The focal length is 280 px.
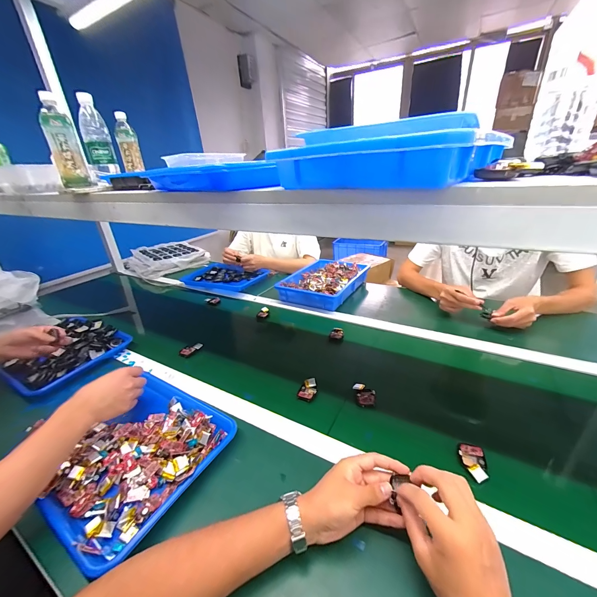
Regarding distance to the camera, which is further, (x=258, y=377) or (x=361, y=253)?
(x=361, y=253)

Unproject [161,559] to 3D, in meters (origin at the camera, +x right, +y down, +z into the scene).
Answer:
(-0.143, 0.273, 0.290)

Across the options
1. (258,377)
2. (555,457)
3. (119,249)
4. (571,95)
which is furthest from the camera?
(119,249)

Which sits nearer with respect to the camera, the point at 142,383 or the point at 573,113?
the point at 573,113

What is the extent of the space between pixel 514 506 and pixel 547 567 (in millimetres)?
720

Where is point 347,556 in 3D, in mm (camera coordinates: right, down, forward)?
(60, 313, 336)

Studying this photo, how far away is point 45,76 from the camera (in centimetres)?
94.2

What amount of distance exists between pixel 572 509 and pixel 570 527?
4.6 cm

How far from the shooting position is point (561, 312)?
75.7 centimetres

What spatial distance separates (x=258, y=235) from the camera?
132.2 centimetres

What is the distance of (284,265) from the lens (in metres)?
1.226

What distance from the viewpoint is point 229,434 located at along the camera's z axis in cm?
47.8

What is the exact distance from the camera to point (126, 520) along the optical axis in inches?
15.07

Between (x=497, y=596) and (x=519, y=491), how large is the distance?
841 mm

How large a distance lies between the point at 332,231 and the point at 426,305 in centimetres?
72.4

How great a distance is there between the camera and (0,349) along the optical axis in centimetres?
60.0

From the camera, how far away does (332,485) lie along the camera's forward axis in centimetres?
34.8

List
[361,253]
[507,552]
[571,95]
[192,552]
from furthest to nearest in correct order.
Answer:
[361,253] → [571,95] → [507,552] → [192,552]

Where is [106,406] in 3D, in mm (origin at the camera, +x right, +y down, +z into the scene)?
(-328, 184, 471)

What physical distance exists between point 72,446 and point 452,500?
535 millimetres

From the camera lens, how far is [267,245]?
1.324m

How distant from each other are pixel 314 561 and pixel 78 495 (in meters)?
0.363

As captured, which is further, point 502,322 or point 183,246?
point 183,246
